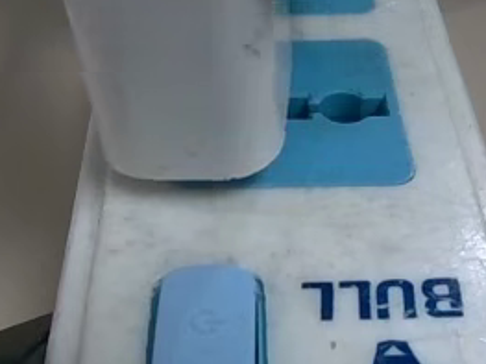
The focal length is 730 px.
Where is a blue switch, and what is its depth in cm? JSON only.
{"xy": [207, 344], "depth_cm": 7.7}
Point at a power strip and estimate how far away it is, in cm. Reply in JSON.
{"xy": [398, 261], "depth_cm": 8.7}
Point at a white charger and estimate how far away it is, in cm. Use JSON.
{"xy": [167, 2], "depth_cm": 7.0}
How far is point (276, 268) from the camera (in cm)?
8.7
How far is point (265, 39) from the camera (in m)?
0.078
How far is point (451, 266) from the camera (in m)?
0.086
